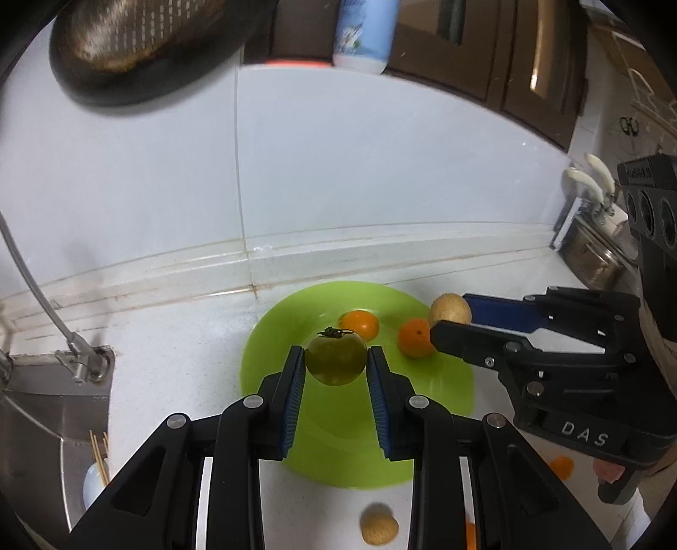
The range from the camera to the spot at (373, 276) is 346mm.
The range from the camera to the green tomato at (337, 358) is 112mm.
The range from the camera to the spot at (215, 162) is 206mm.
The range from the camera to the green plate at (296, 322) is 261mm.
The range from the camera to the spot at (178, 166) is 193mm.
